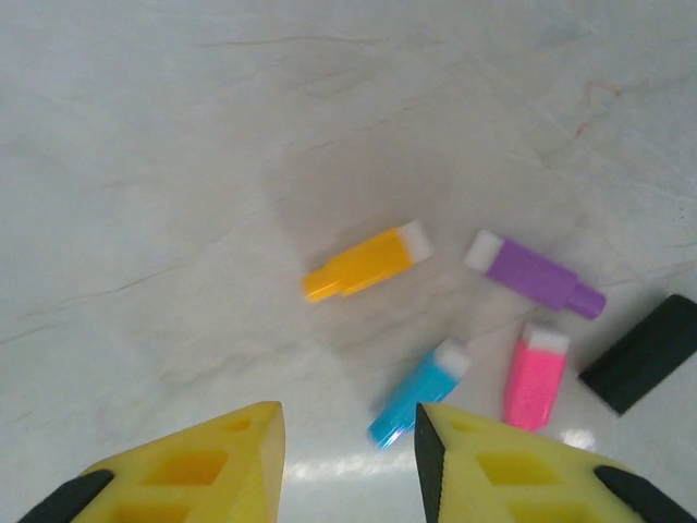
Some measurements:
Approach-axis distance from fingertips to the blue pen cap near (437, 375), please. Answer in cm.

~3.5 cm.

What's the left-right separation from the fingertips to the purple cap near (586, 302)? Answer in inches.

2.7 in to the right.

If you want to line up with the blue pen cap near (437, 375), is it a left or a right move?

Right.

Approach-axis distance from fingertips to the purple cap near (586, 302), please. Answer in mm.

~39 mm.

